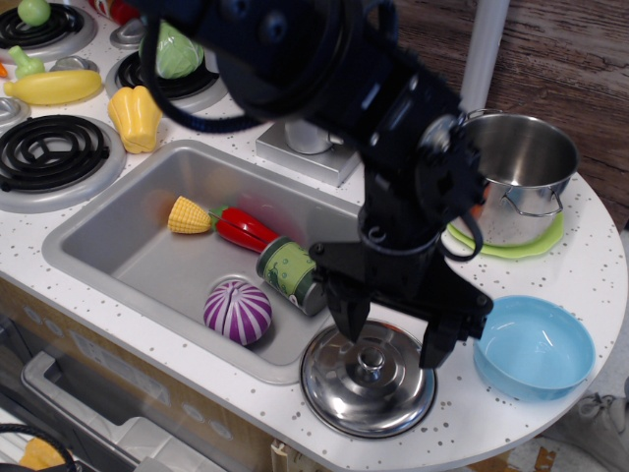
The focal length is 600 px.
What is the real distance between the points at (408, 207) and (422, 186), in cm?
2.1
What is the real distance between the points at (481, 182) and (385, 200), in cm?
4.4
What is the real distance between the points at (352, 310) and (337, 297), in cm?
2.2
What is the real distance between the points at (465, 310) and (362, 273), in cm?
5.7
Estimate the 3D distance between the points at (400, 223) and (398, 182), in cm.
2.0
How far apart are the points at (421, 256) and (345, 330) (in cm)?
9.8
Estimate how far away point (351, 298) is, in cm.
33.9
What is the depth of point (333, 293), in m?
0.337
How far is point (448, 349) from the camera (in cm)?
32.7
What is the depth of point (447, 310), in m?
0.318
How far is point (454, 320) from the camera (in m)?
0.317
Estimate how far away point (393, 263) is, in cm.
29.5
